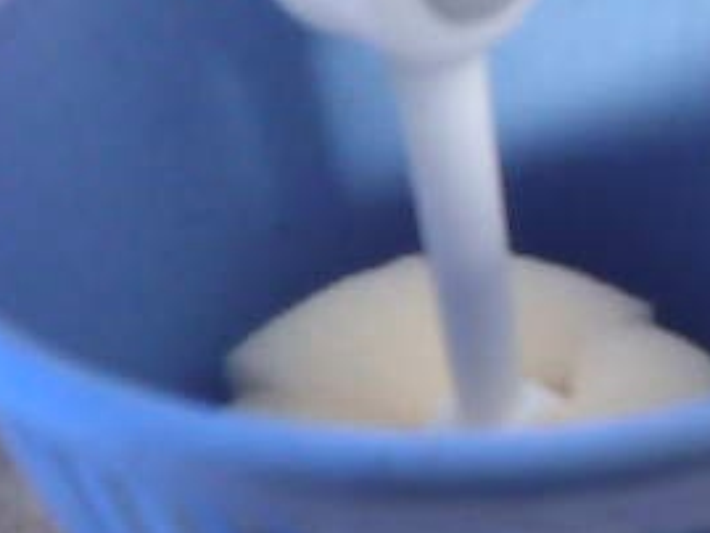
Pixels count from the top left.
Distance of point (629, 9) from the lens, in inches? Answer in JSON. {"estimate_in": 4.5}
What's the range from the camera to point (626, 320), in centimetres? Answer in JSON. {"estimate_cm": 12.6}
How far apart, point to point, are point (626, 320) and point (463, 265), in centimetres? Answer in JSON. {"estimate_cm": 3.1}
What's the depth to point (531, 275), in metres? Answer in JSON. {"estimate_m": 0.128}
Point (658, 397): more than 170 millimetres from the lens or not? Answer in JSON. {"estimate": false}
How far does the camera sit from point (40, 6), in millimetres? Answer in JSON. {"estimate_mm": 97}
